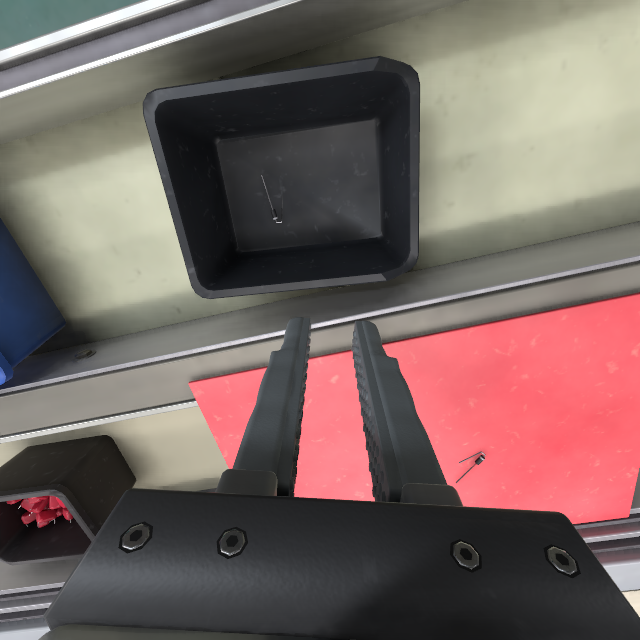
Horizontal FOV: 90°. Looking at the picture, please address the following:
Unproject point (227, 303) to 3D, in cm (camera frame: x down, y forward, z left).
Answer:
(-1.5, 29.3, 8.5)

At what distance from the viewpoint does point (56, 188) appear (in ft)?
0.844

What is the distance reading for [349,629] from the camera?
0.041m

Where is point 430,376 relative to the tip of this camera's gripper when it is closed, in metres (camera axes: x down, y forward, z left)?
(0.033, 0.060, -0.073)

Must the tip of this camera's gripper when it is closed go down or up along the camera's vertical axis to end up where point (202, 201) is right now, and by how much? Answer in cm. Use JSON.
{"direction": "up", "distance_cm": 9.0}

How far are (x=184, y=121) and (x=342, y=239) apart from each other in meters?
0.135

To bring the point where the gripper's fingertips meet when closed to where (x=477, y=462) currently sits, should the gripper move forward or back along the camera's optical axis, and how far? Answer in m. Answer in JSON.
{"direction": "forward", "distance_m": 0.088}

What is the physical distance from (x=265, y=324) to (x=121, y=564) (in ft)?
0.660

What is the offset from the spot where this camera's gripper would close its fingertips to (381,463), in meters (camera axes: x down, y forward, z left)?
(0.030, -0.085, -0.010)

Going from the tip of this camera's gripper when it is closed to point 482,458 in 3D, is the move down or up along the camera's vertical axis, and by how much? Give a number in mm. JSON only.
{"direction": "down", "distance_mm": 103}

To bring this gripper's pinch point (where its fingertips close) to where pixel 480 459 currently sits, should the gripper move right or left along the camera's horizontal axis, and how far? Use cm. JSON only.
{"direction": "right", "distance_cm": 12.2}

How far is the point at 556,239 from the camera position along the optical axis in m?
0.265

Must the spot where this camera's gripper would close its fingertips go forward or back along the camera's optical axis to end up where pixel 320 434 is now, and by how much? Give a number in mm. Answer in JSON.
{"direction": "forward", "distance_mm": 84}

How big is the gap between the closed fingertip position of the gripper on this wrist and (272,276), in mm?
79

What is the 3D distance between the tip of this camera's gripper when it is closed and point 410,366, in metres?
0.085

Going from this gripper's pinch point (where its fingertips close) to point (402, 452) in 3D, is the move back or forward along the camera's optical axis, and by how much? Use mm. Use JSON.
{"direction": "back", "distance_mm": 86}

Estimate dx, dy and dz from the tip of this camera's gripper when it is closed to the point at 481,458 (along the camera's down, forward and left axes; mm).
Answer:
(103, 86, -122)

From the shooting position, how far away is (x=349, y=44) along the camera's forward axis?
0.712 ft

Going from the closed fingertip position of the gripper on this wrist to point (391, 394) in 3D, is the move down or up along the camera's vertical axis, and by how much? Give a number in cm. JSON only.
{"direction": "down", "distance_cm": 1.7}
